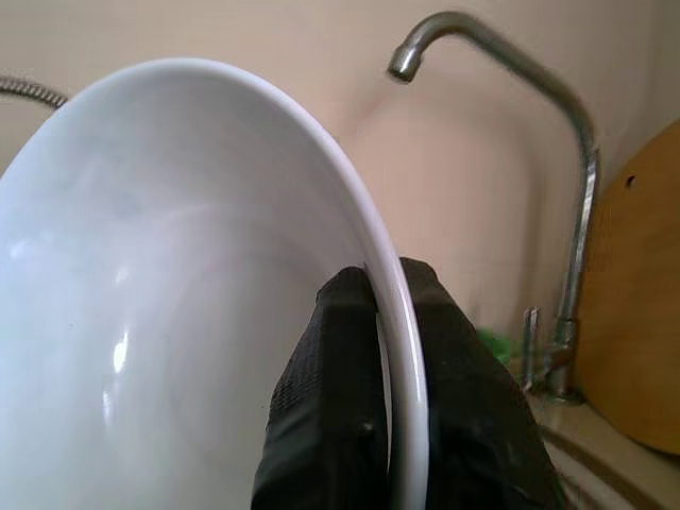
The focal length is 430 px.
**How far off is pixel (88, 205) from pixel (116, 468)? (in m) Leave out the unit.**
0.084

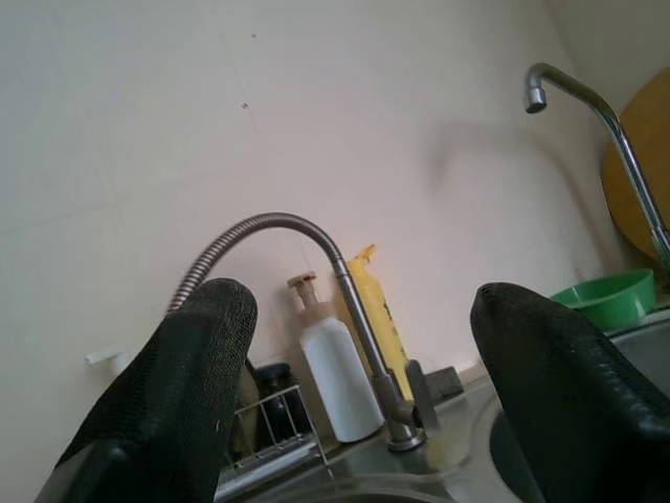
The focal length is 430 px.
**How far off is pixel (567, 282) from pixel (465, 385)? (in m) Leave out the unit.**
0.260

